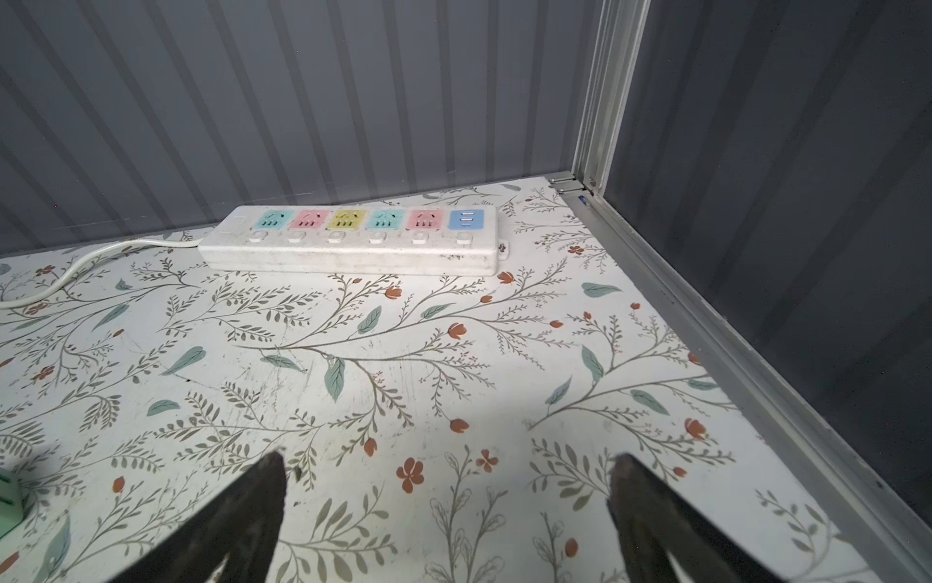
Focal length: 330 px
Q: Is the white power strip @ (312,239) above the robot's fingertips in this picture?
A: yes
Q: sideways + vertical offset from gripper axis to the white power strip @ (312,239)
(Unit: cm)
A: left 13.2 centimeters and down 2.2 centimeters
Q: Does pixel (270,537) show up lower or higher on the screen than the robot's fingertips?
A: lower
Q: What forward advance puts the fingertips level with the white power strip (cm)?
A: 24.8 centimeters
